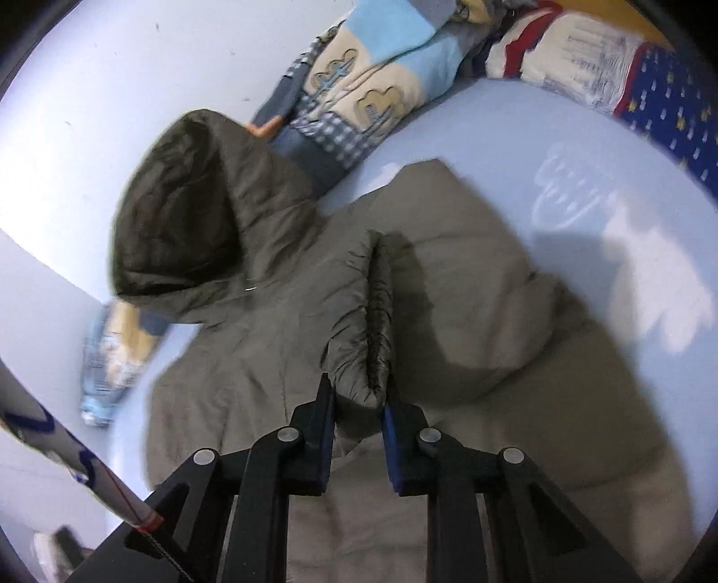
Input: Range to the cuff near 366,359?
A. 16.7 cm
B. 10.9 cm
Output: B
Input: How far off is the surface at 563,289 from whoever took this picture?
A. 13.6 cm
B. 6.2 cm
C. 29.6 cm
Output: A
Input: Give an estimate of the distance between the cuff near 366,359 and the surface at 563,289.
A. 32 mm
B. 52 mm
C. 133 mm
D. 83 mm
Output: C
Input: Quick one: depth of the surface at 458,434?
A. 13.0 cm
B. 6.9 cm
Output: A
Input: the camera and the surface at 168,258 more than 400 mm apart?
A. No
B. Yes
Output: A
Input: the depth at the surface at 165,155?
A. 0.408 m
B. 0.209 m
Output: B
